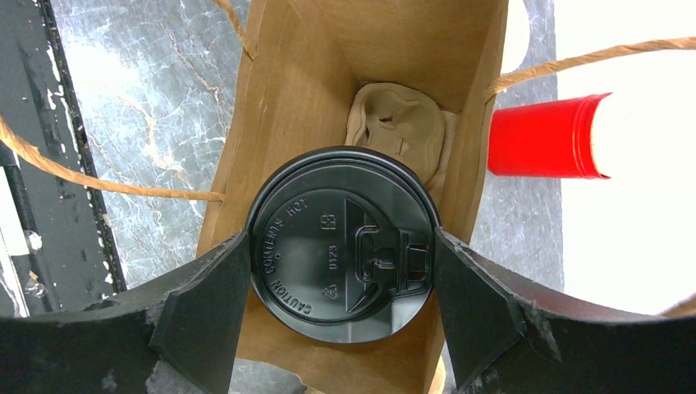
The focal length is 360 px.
Input: is point 537,106 further away than 81 cm from cam
Yes or no?
Output: no
Input: Out of point 203,138 and point 541,341, which is closer in? Tell me briefly.
Output: Between point 541,341 and point 203,138, the nearer to the camera turns out to be point 541,341.
Input: So how far away from us is point 77,191 in this picture? Tell me briefly.
Output: Point 77,191 sits 29.4 cm from the camera.
